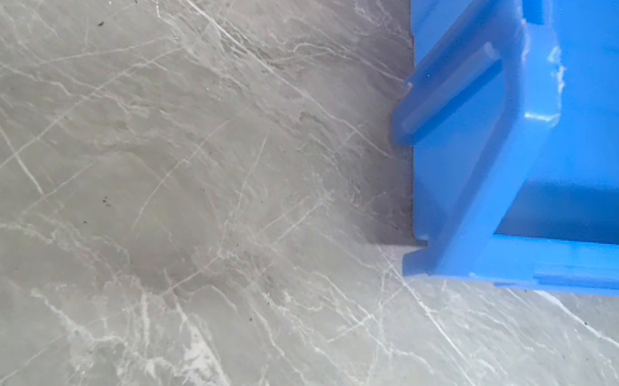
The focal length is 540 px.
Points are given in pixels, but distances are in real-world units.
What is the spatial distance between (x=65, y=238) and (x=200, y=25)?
10.3 centimetres

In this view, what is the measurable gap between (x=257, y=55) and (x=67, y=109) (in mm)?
83

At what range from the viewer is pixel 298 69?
0.248 metres

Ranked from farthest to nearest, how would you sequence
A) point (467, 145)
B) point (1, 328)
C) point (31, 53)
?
point (31, 53)
point (1, 328)
point (467, 145)

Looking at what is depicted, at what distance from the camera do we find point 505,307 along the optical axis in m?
0.246

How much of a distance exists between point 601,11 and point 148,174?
249 millimetres

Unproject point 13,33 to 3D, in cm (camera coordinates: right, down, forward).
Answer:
(-12.4, -6.3, 22.9)

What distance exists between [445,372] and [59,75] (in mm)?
203

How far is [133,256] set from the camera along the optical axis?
221 millimetres

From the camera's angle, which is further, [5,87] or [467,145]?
[5,87]

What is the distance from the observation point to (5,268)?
0.698 feet

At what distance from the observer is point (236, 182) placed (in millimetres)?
234

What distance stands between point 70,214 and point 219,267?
0.062 metres

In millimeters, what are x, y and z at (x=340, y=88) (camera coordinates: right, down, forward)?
(14, -46, 250)

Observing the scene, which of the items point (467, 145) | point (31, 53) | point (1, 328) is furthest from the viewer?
point (31, 53)

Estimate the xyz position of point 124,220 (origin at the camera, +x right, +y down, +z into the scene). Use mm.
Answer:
(-75, 10, 223)

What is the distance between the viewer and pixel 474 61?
15.9 centimetres

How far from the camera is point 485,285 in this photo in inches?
9.71

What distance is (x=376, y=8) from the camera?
0.261 metres

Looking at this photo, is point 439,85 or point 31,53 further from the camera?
point 31,53

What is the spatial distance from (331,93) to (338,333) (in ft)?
0.332

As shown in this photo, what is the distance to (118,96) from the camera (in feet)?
0.762

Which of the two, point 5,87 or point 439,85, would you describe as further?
point 5,87
